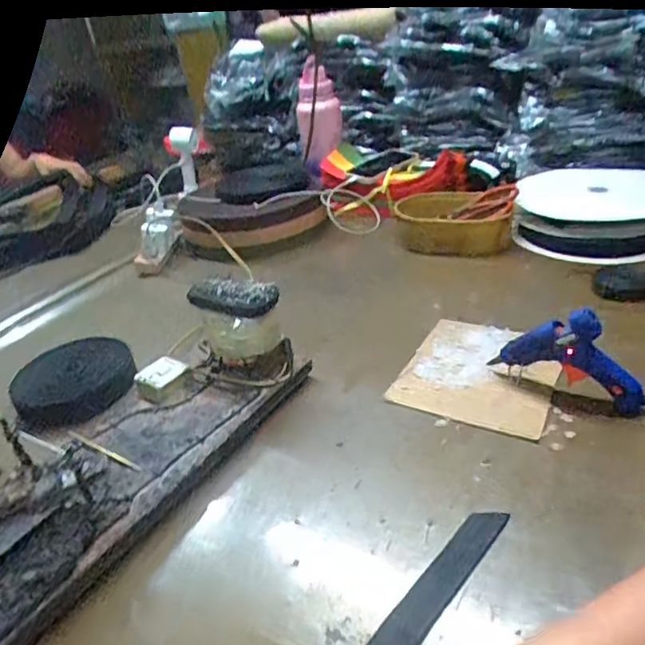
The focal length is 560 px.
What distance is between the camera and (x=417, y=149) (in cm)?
113.4

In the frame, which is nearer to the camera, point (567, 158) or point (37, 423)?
point (37, 423)

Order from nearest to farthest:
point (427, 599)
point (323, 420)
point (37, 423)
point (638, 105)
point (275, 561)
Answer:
point (427, 599) → point (275, 561) → point (323, 420) → point (37, 423) → point (638, 105)

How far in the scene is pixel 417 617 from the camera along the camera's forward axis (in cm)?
39.0

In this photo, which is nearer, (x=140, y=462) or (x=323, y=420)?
(x=140, y=462)

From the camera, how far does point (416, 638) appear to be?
38.1 centimetres

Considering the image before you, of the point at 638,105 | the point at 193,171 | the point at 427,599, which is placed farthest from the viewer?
the point at 193,171

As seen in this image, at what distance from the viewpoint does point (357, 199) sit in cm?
102.6

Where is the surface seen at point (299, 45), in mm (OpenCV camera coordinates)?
(-41, -504, 1015)

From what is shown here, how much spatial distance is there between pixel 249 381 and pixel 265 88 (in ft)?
2.525

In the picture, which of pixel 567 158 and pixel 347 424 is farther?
pixel 567 158

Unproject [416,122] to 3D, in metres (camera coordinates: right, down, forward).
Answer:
(0.184, -0.393, 1.094)

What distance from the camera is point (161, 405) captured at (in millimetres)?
586

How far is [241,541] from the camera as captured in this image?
0.458 m

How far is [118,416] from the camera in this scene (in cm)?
58.2

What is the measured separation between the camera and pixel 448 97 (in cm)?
103.9

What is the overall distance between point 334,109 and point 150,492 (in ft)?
2.723

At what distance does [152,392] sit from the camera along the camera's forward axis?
0.600m

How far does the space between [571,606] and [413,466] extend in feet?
0.542

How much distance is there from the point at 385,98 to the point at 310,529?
0.895 metres

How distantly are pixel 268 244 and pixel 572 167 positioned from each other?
58.5cm

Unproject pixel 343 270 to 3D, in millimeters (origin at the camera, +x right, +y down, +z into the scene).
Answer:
(37, -90, 963)

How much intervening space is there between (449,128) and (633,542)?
867 mm
